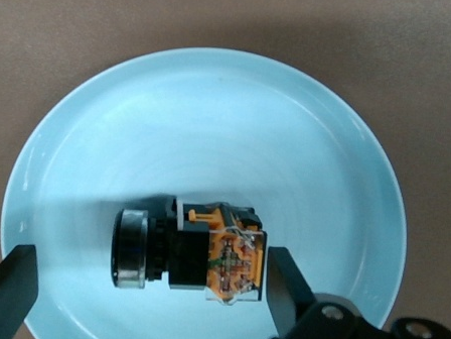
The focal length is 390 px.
Question: Would you say the orange switch @ (193, 257) is left or right of the gripper?
Answer: right

